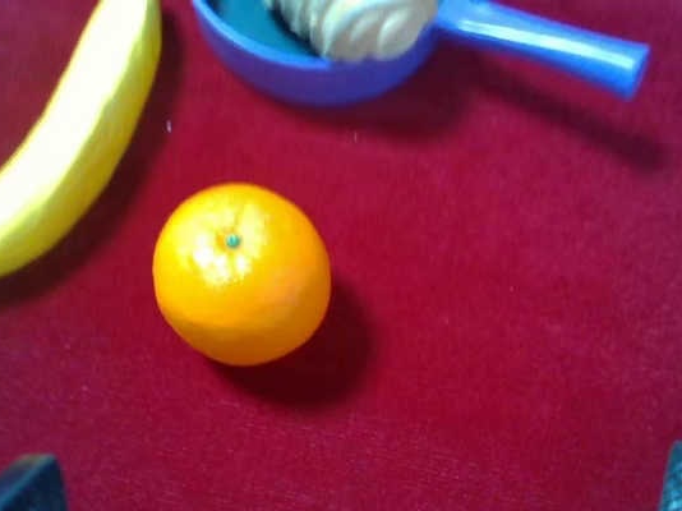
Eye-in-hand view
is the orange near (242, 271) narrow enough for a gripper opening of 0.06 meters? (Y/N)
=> N.
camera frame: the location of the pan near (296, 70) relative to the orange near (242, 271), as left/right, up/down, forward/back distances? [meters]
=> 0.018 to the right, 0.100 up, 0.072 forward
